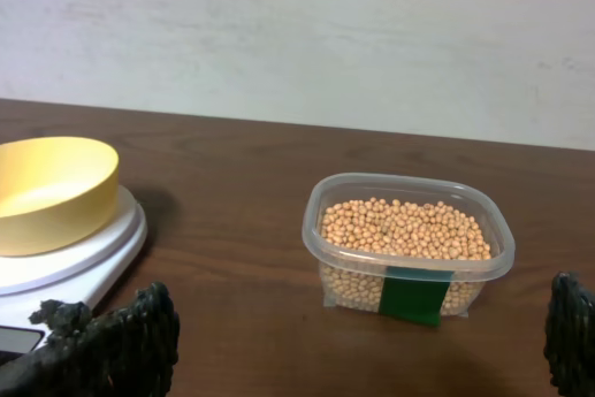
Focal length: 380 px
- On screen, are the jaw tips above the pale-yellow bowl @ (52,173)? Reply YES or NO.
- NO
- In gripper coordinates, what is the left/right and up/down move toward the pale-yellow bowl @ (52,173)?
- 0.266m left, 0.051m down
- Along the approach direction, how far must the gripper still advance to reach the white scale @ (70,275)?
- 0.148m
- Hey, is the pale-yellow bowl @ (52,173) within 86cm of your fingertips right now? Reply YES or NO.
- YES
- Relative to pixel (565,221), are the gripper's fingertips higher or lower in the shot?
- lower
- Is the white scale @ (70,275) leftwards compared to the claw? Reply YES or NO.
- YES
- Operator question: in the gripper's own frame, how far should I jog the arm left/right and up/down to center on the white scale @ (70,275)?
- 0.210m left, 0.101m down
